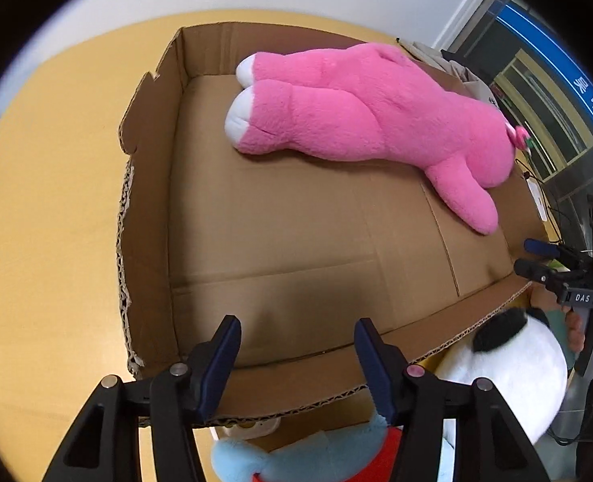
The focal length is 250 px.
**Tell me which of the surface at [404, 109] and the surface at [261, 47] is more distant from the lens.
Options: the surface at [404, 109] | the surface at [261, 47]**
the surface at [261, 47]

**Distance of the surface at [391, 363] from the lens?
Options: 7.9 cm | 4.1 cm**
7.9 cm

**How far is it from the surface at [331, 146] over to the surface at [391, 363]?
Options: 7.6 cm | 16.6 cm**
16.6 cm

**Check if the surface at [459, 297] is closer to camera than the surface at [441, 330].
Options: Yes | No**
No

